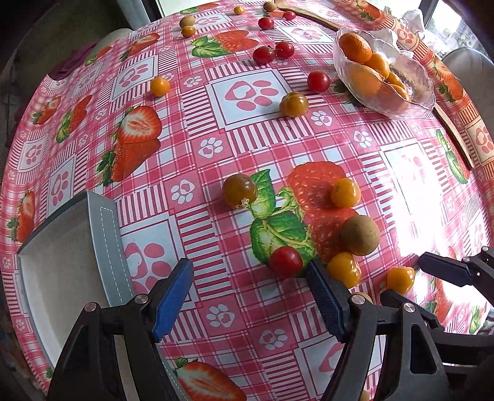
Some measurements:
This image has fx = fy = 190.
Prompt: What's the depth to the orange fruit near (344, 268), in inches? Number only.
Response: 4

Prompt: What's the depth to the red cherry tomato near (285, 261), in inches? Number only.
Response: 4

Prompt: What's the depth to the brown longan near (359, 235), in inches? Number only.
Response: 4

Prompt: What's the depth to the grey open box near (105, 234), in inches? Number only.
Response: 4

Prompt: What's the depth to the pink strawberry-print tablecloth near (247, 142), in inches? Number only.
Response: 6

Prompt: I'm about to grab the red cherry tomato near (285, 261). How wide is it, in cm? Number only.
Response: 2

